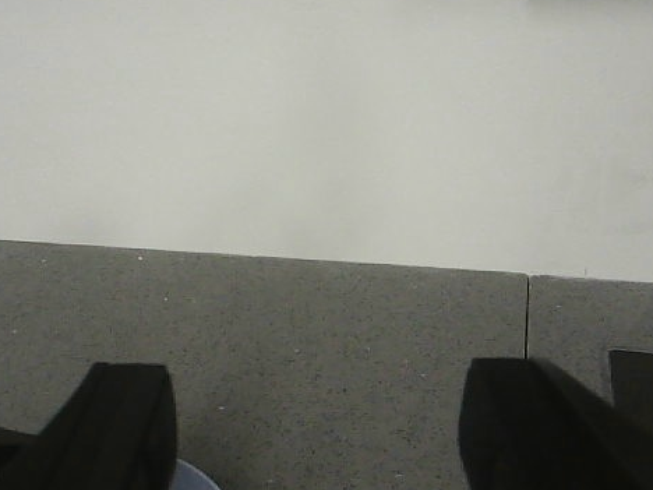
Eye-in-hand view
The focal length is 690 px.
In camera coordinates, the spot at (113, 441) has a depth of 3.4 inches.
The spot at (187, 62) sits 25.0 inches from the camera.
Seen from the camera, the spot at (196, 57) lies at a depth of 24.8 inches.
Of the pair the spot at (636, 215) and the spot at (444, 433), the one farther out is the spot at (636, 215).
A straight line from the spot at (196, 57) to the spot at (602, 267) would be 16.3 inches long.
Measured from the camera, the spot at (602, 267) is 24.5 inches away.
